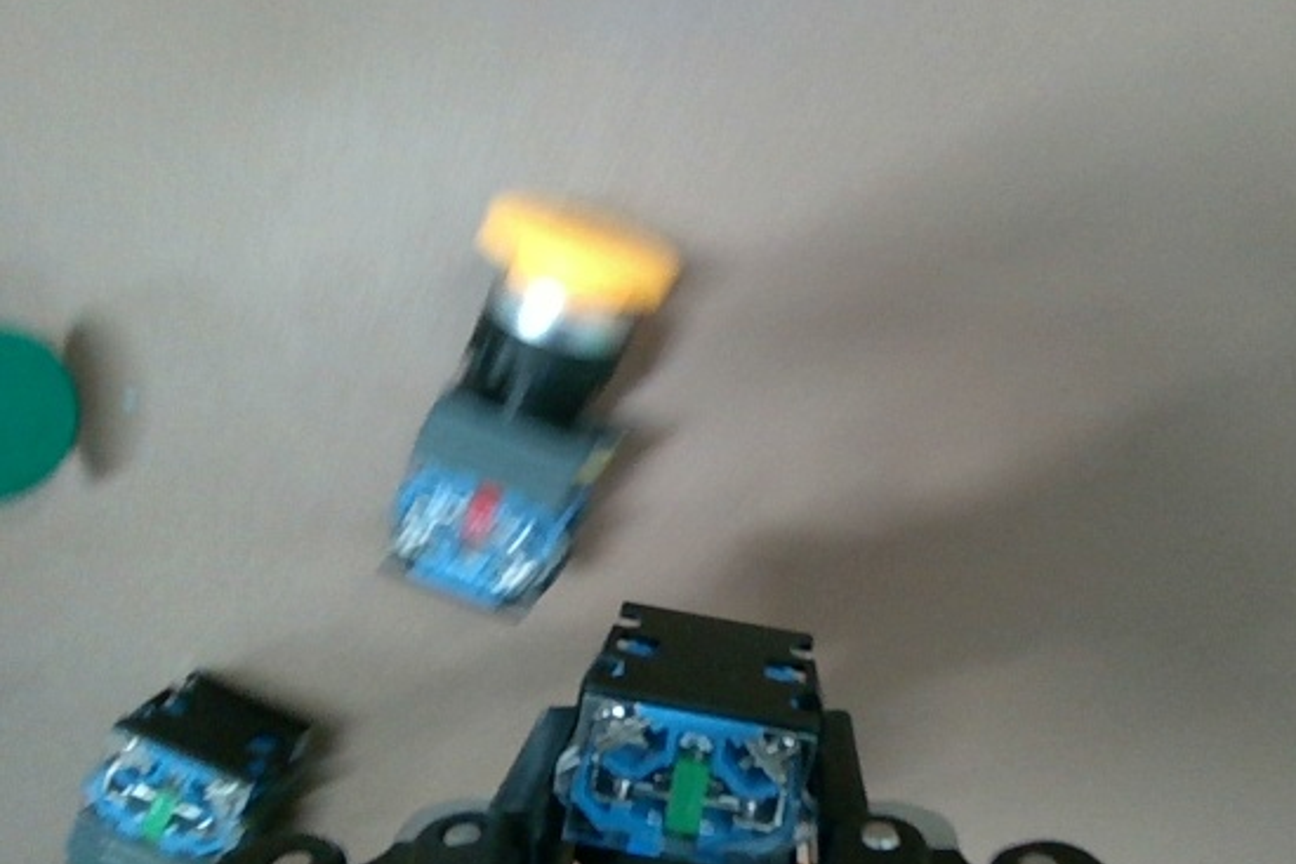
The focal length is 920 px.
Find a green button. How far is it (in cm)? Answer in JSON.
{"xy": [38, 401], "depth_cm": 20.0}
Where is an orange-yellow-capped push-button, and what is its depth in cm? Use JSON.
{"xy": [609, 267], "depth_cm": 17.5}
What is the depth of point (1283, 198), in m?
0.193
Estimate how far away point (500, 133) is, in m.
0.197
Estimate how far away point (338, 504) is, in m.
0.215
